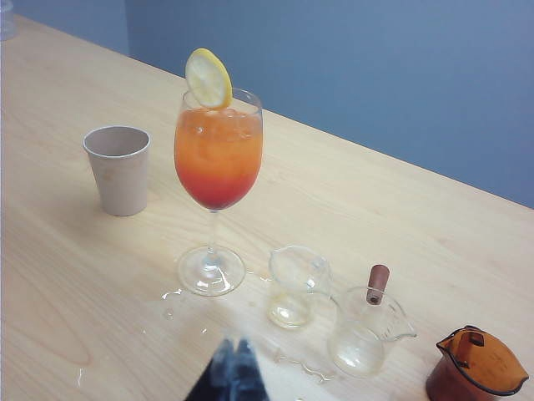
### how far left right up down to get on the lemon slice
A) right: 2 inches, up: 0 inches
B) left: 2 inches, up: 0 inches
B

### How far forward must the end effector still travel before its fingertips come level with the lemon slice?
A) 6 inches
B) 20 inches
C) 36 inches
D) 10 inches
D

